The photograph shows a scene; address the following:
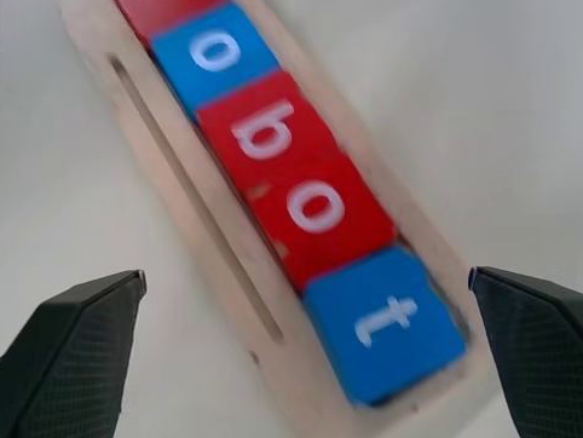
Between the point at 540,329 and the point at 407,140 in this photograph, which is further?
the point at 407,140

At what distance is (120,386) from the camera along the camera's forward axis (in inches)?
3.47

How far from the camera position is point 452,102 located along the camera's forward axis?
0.153 metres

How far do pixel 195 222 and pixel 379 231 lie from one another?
0.052 meters

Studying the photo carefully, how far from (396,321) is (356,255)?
19 mm

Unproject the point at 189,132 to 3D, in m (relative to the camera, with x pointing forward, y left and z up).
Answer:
(0.148, 0.031, 0.026)

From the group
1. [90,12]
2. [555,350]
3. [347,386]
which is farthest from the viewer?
[90,12]

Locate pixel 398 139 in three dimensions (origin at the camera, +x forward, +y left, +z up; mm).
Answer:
(148, -33, 24)

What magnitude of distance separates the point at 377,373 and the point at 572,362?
0.048 meters

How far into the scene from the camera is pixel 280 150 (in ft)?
0.445

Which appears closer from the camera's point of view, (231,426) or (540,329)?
(540,329)

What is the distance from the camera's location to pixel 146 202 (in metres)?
0.147

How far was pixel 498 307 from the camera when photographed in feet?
0.304

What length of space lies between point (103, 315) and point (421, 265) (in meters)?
0.076

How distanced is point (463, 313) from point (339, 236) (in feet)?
0.123

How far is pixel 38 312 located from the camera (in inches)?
2.83

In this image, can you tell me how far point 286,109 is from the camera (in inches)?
5.58

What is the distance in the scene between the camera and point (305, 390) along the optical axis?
0.383ft

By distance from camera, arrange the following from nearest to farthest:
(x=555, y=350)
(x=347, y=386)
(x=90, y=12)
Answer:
(x=555, y=350)
(x=347, y=386)
(x=90, y=12)

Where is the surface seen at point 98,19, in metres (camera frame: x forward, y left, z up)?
(0.170, 0.068, 0.070)

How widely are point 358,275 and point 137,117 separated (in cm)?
8.9

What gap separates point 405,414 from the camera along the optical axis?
0.116 meters

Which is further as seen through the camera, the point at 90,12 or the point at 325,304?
the point at 90,12
